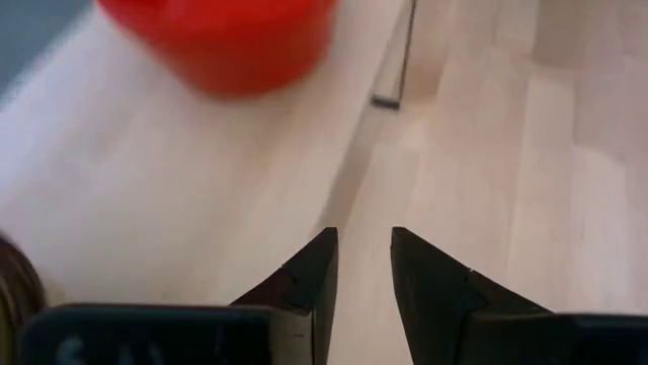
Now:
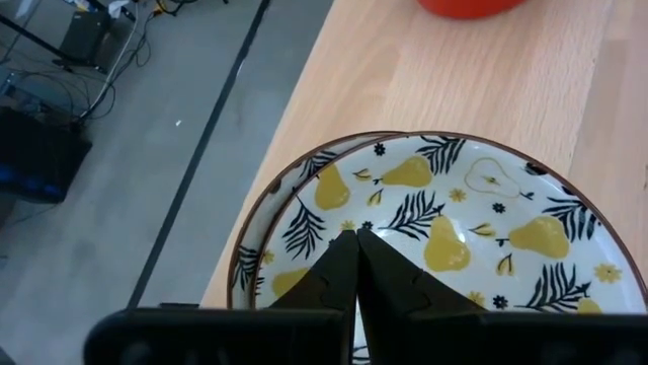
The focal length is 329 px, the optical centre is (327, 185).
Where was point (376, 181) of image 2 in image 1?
out of view
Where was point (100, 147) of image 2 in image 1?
out of view
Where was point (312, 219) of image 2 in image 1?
out of view
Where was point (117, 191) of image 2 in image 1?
out of view
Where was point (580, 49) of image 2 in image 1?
[318, 191]
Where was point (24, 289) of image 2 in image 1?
out of view
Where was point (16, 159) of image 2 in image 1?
out of view
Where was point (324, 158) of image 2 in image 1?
out of view
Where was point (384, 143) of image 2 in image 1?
out of view
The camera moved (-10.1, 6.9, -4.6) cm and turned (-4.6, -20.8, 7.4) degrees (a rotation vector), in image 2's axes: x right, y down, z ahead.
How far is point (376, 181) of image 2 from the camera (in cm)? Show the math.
Same point in image 1: out of view, so can't triangulate
Depth by eye ~ 13.6 cm
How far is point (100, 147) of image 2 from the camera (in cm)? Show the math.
Same point in image 1: out of view, so can't triangulate
Depth by eye ~ 211.6 cm
